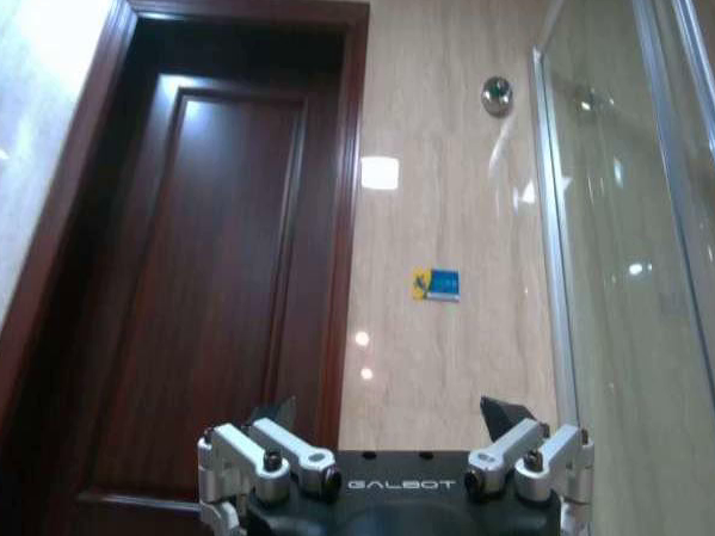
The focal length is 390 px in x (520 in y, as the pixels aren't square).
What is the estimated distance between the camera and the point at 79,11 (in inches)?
50.68

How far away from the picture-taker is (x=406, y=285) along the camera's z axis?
0.935 meters

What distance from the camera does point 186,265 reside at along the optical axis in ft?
3.536

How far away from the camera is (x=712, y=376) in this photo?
48.9 cm

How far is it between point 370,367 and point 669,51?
2.277 feet

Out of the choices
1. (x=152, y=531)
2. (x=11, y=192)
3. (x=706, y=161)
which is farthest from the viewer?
(x=11, y=192)

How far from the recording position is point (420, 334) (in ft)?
2.924

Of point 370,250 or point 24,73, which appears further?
point 24,73

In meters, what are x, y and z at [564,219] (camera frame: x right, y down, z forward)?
(0.511, -0.090, 0.938)

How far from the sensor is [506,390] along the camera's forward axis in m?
0.837

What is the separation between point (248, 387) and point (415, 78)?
79.7cm

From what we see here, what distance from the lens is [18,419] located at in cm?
87.4

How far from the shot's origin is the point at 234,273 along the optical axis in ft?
3.495

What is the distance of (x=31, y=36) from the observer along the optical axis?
4.104 feet

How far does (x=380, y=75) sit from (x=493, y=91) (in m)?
0.326

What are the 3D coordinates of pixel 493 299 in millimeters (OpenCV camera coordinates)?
(327, 56, 914)

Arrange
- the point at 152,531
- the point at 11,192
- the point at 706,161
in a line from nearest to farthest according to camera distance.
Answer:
the point at 706,161, the point at 152,531, the point at 11,192

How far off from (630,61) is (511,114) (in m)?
0.342

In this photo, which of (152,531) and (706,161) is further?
(152,531)

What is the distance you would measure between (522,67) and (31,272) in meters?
1.370

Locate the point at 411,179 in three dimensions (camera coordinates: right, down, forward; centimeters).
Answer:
(14.4, -17.6, 102.9)

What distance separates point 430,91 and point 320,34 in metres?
0.372
